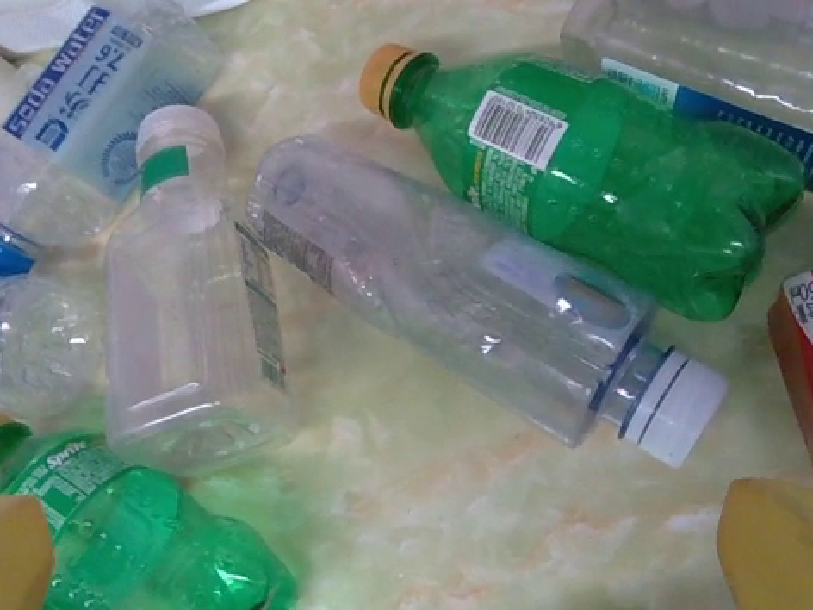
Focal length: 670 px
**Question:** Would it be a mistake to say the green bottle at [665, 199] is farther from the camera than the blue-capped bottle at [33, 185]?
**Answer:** yes

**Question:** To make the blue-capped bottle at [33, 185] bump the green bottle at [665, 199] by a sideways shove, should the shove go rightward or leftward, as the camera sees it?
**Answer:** rightward

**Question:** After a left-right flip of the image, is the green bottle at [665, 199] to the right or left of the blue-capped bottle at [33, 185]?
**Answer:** left

